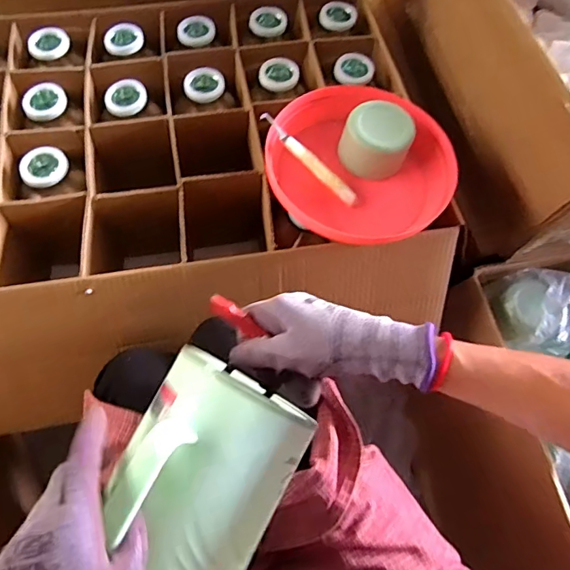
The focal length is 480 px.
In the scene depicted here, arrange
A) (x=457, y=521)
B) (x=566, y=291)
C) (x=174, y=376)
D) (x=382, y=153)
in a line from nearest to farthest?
(x=174, y=376) < (x=382, y=153) < (x=566, y=291) < (x=457, y=521)

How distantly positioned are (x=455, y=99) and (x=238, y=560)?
69.0 cm

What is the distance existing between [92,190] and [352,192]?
0.322m

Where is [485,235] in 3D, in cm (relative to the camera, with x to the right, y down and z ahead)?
(30.9, -8.3, 77.3)

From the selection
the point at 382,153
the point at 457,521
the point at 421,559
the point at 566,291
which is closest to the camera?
the point at 421,559

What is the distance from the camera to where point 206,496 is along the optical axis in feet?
1.112

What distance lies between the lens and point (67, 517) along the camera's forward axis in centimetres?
28.5

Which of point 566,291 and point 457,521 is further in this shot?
point 457,521

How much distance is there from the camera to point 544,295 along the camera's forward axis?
73.5 centimetres

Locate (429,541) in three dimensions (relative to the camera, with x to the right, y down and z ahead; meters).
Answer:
(0.141, 0.253, 0.520)

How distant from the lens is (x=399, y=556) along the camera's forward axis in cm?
48.5

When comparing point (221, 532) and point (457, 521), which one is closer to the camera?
point (221, 532)

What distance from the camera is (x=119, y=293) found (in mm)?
532

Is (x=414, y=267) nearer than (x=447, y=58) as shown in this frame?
Yes

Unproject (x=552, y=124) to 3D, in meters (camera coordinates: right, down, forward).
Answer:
(0.311, -0.192, 0.574)

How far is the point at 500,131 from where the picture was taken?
0.659 metres

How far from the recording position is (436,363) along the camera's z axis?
33.8cm

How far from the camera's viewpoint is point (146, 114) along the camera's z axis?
661 mm

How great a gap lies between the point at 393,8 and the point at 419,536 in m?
0.901

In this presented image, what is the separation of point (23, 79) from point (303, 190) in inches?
17.63

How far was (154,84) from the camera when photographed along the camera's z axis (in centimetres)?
66.8

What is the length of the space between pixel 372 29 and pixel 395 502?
2.150 ft

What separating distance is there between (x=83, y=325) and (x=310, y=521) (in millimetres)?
332
